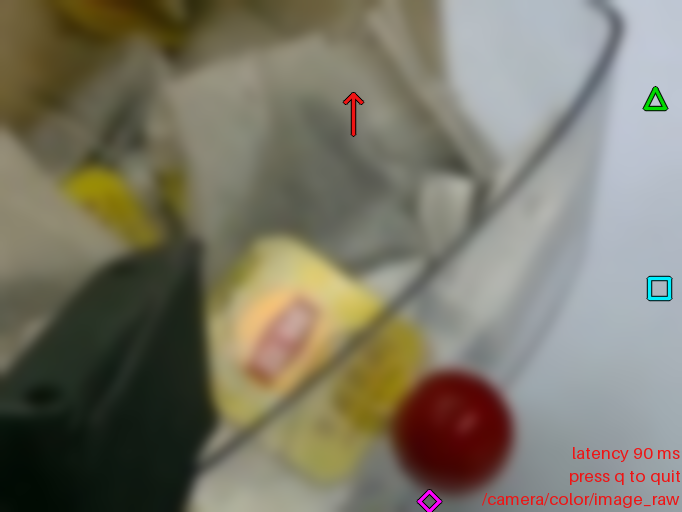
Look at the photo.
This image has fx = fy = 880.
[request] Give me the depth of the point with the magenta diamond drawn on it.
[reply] Approximately 25.6 cm
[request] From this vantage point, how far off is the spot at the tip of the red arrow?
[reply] Approximately 17.7 cm
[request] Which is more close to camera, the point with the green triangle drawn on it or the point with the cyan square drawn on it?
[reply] The point with the cyan square drawn on it
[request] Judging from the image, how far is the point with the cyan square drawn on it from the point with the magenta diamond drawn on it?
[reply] Approximately 10.6 cm
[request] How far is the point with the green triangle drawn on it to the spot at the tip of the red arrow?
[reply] Approximately 21.2 cm
